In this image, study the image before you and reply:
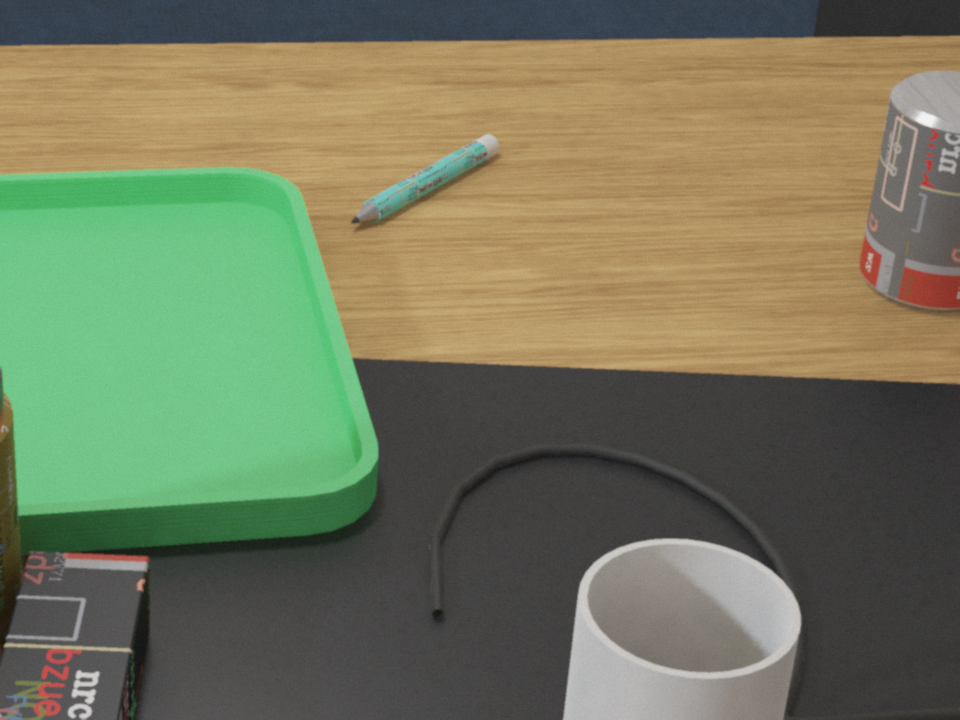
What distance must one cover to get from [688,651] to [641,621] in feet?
0.076

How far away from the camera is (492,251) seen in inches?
46.05

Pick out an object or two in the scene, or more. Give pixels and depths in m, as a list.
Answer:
- mug [682,630]: 0.791 m

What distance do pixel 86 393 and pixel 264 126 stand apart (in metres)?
0.312

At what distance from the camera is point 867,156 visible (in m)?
1.303

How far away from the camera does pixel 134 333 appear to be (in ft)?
3.489

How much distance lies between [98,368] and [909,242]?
423mm

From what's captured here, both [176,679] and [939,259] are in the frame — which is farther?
[939,259]

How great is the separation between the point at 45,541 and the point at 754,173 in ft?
1.753

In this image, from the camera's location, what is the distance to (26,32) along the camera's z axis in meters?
3.105

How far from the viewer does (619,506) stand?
38.29 inches

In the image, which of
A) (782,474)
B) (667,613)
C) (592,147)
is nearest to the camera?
(667,613)

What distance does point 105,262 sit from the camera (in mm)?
1121

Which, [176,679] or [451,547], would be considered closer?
[176,679]

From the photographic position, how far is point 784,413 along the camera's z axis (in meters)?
1.048

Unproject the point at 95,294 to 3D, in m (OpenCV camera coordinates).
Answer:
(-0.195, -0.033, 1.093)

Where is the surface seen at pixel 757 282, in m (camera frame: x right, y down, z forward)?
(0.149, -0.042, 1.161)

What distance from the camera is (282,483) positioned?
0.964m
